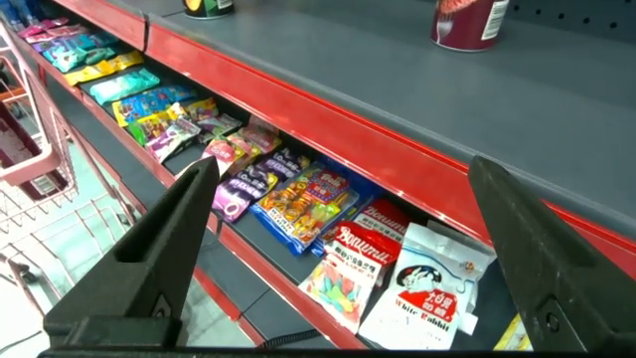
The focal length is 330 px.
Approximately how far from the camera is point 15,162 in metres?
0.579

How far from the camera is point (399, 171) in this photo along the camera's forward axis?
23.7 cm

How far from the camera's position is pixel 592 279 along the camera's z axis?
74 millimetres

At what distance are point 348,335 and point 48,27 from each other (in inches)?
73.89

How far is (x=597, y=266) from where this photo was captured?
7.7 centimetres

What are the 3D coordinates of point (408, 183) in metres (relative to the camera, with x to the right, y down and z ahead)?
(0.066, 0.001, 0.234)

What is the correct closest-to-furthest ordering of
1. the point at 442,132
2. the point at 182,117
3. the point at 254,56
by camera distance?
the point at 442,132
the point at 254,56
the point at 182,117

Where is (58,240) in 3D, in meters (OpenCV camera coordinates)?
(-0.945, 0.213, 1.204)

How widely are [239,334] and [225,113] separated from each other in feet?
2.233

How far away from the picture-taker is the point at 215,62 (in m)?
0.345

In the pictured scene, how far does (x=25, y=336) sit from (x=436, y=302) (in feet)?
3.781

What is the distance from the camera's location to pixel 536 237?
0.087 metres

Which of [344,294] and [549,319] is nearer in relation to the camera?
[549,319]

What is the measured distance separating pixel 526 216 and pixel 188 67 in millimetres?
381

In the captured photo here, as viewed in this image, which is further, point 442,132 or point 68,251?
point 68,251

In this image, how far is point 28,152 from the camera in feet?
1.923

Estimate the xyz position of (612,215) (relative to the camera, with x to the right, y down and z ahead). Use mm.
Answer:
(156, 18, 174)

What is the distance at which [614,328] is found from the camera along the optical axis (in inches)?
2.56

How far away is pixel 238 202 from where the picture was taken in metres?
0.730

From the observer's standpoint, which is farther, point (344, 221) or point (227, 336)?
point (227, 336)

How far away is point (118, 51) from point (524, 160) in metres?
1.520

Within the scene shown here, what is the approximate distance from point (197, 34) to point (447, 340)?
550 mm

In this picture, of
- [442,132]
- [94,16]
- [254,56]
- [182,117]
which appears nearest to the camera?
[442,132]
